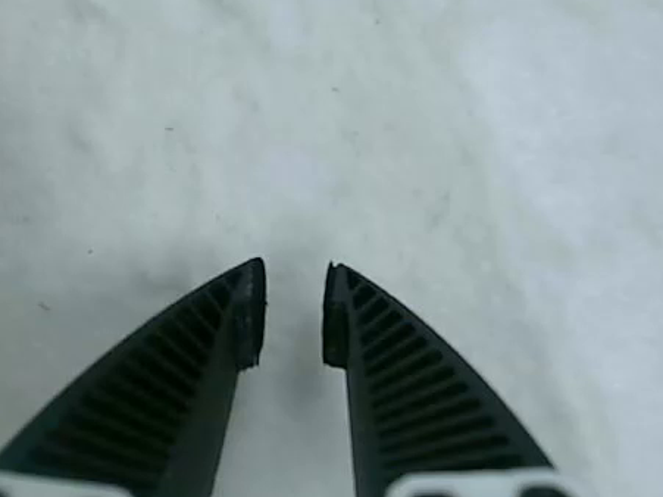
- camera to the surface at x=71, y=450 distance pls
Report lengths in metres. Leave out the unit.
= 0.086
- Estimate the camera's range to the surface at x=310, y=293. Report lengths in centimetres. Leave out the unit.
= 15.2
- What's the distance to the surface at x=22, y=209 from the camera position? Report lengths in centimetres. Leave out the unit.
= 15.4
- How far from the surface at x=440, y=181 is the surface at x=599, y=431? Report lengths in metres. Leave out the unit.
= 0.064
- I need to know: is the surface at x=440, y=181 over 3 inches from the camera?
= yes
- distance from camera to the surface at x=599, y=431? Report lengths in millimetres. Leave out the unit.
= 150
